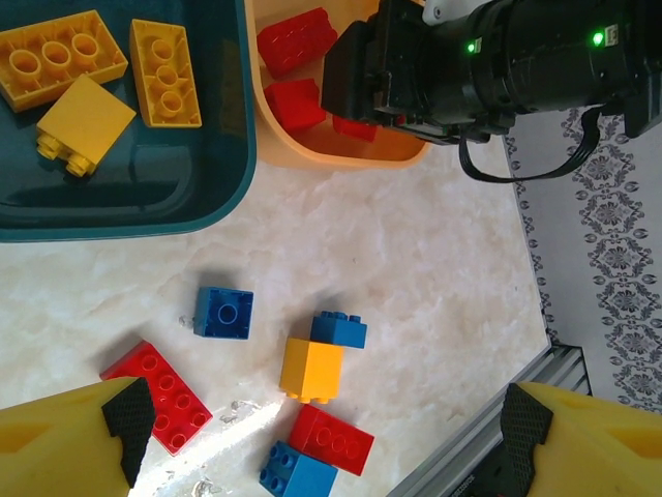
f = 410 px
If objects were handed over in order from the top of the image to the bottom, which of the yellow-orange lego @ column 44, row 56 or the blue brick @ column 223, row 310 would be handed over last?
the blue brick
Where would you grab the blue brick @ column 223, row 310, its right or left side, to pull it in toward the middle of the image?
right
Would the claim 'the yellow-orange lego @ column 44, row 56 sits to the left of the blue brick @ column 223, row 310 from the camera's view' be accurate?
yes
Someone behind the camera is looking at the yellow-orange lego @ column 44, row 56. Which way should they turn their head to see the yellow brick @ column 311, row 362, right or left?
right
